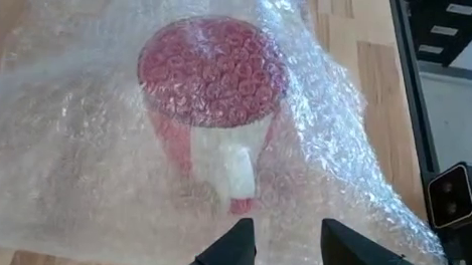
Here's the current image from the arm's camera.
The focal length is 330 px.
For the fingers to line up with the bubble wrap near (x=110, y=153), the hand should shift 14 cm to the left.
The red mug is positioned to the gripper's left.
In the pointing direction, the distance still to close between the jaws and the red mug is 10 cm.
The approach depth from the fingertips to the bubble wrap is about 17 cm.
